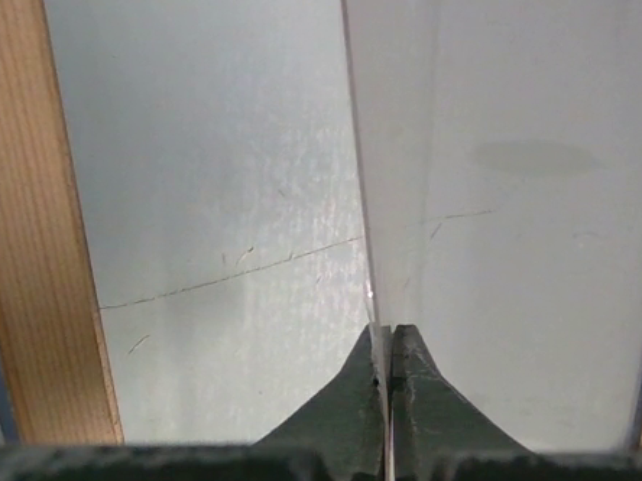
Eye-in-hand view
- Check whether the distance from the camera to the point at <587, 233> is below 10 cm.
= No
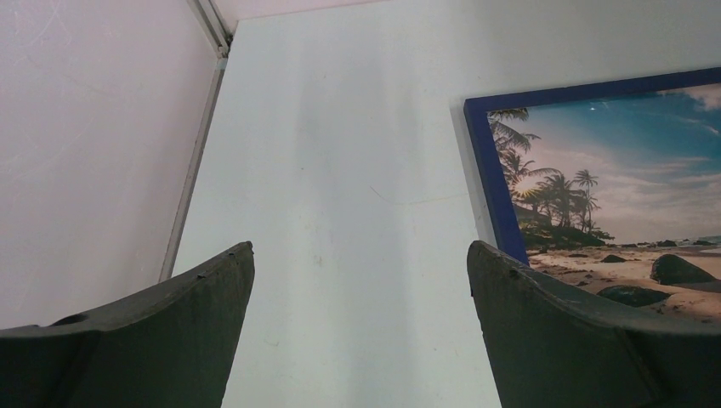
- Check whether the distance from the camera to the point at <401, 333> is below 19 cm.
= No
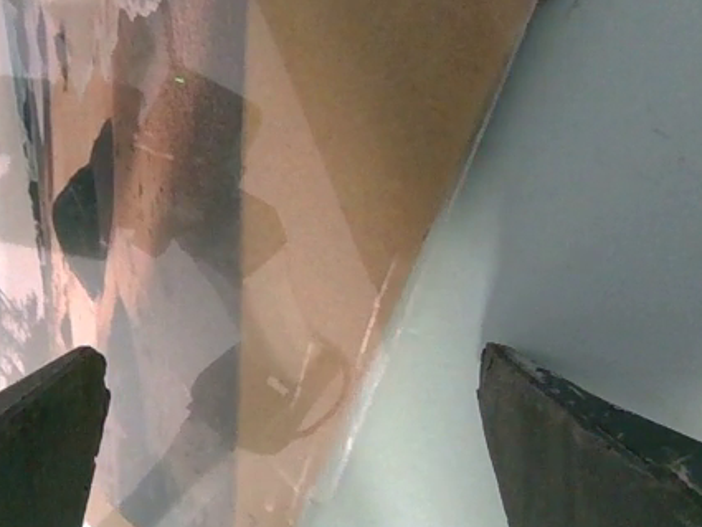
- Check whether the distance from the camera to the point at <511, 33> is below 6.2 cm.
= No
